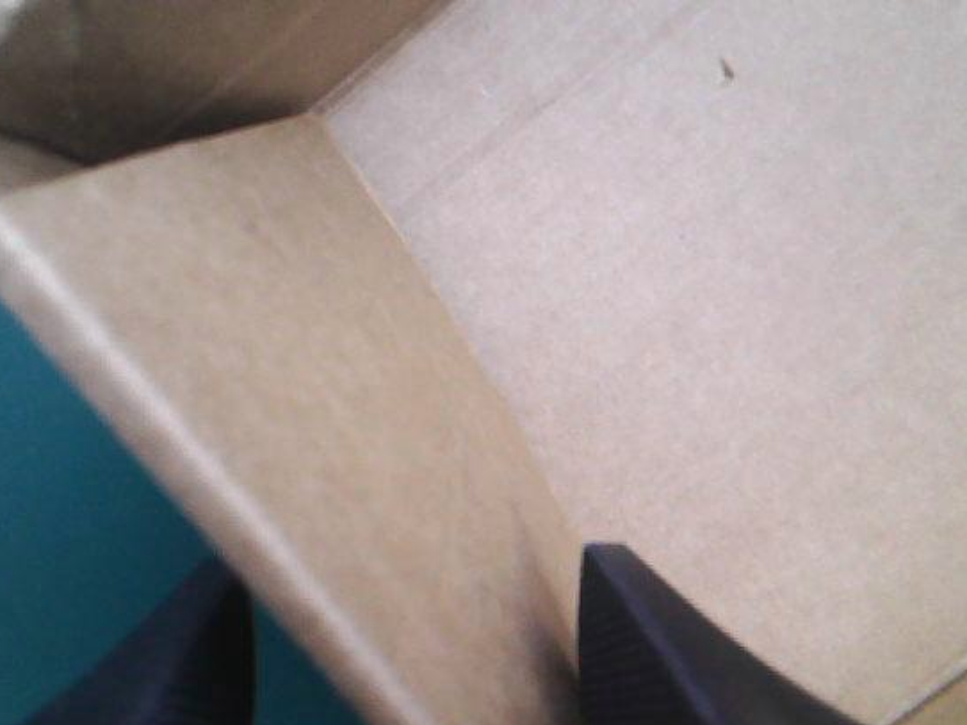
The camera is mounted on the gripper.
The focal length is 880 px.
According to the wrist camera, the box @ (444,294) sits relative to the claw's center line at 2.8 cm up.
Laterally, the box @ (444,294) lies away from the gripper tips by 0.6 cm to the right.
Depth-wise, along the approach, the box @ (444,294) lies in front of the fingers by 6.2 cm.
